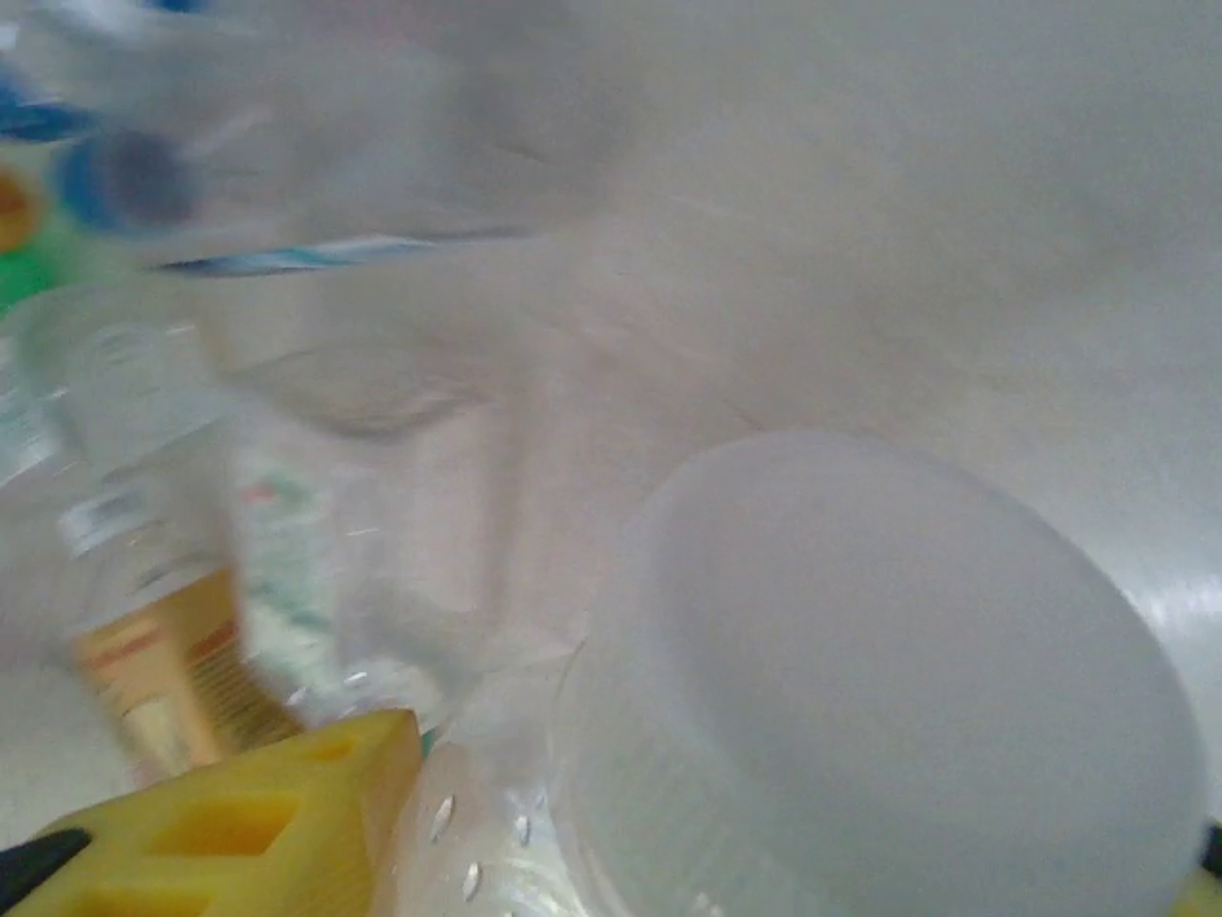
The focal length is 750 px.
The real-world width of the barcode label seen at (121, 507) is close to 0.7 inches.
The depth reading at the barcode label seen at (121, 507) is 10.9 inches.
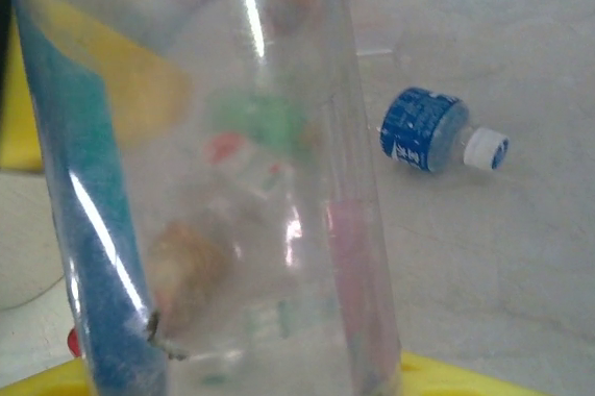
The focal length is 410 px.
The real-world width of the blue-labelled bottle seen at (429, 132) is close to 2.3 inches.
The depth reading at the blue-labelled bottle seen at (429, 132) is 12.5 inches.
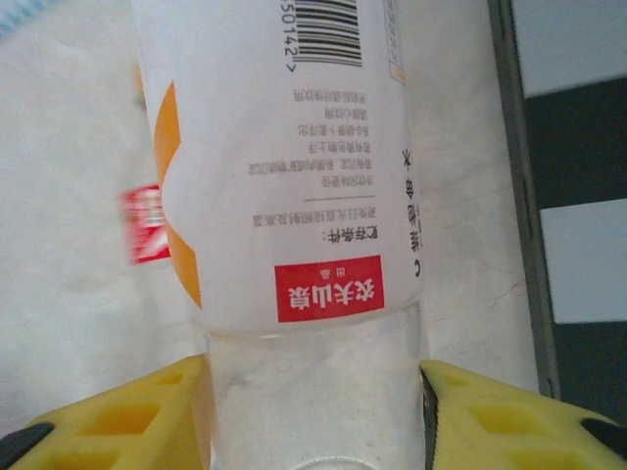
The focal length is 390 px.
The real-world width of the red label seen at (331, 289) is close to 0.4 inches.
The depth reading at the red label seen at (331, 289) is 2.8 inches.
